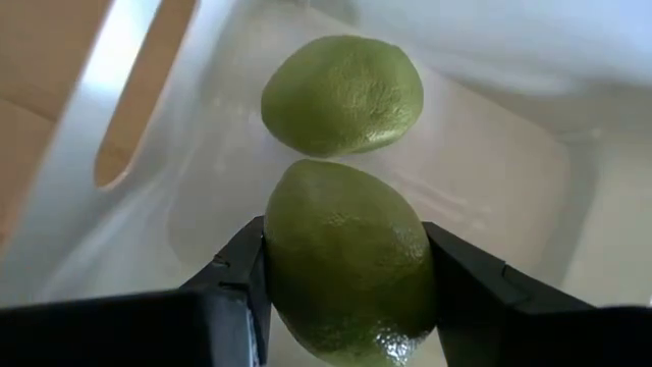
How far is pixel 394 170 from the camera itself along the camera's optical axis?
0.154 metres

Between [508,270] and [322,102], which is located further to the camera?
[322,102]

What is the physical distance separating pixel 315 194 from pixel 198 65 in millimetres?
87

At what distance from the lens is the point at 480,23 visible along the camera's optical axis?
11.2 cm

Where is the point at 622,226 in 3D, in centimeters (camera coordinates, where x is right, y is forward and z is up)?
(13.0, 14.3, -1.9)

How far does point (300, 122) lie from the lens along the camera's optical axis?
0.358 feet

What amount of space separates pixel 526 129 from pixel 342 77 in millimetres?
104

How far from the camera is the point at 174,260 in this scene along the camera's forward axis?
0.141m

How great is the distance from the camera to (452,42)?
0.417 feet

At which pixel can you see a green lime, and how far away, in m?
(346,259), 0.078 m

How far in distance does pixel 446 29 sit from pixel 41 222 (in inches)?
6.90

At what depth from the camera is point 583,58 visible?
111mm

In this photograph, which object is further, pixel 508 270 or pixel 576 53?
pixel 576 53

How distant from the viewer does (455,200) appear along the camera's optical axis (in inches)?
6.19

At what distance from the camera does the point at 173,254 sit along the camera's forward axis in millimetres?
140

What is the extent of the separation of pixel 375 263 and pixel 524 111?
0.394 ft

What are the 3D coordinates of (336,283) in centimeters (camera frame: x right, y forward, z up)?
(0.3, 7.8, -2.3)

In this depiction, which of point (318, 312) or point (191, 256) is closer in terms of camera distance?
point (318, 312)
